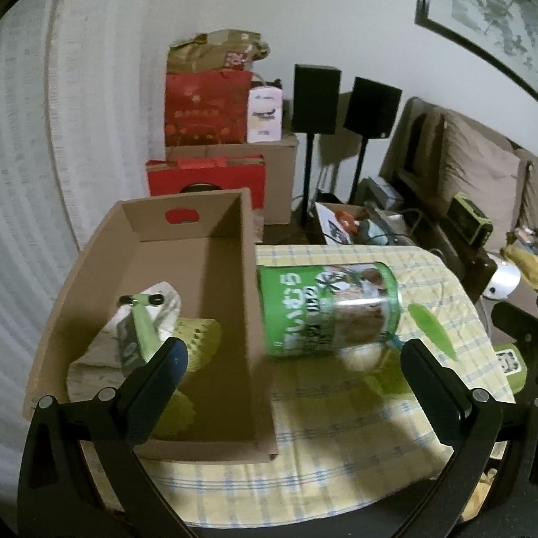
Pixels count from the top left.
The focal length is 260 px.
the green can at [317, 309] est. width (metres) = 0.086
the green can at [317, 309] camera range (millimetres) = 232
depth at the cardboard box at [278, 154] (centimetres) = 64.0
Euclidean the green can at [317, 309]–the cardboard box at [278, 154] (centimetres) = 53.6
